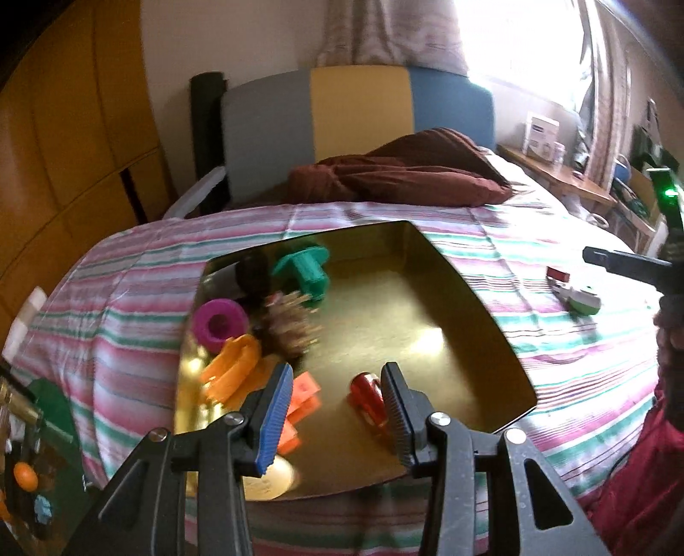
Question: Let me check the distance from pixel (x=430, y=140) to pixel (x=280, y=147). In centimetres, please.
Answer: About 58.0 cm, straight-line.

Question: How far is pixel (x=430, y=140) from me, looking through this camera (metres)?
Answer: 0.566 m, roughly.

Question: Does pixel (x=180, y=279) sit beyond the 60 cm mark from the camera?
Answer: No.

